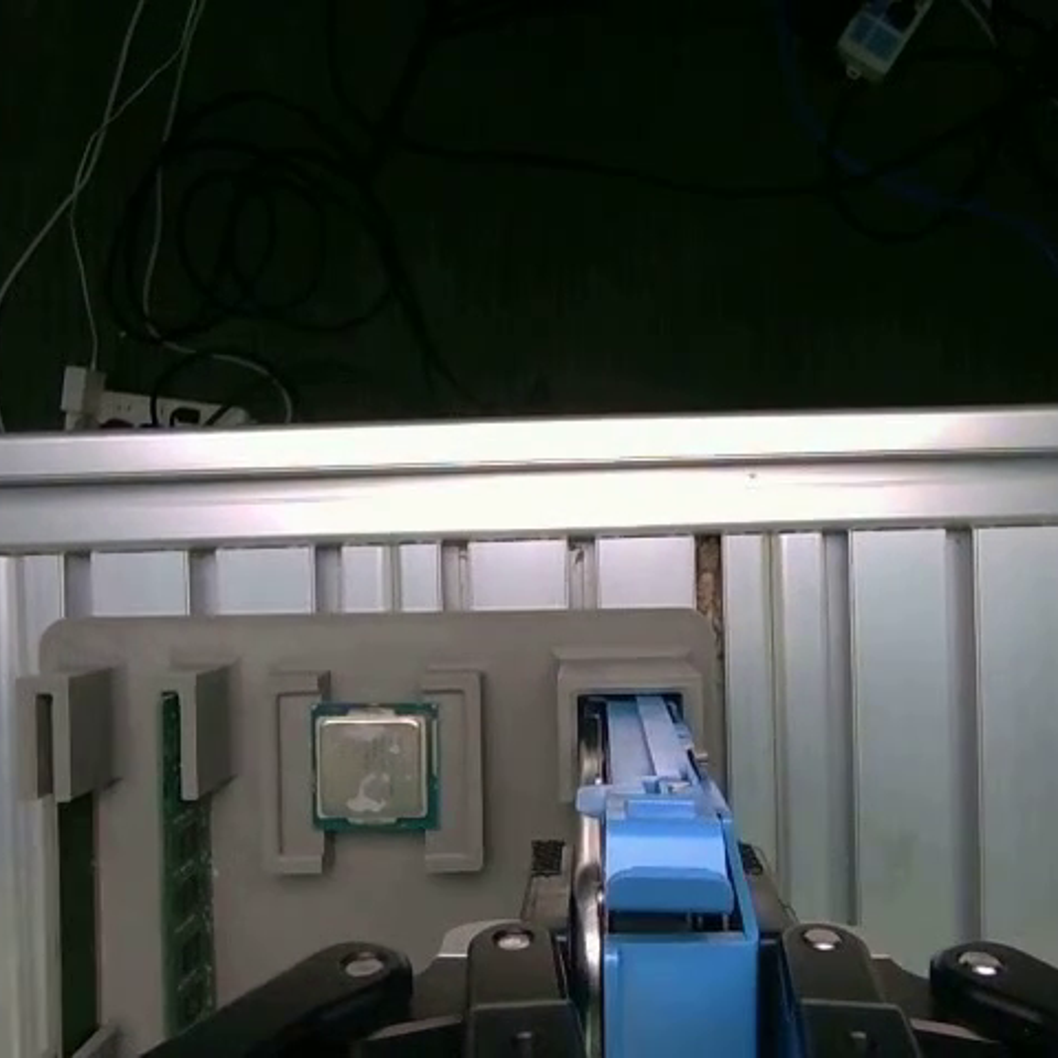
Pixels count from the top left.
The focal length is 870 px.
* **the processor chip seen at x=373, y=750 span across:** 3.5cm
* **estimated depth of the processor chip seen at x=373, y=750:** 25.4cm
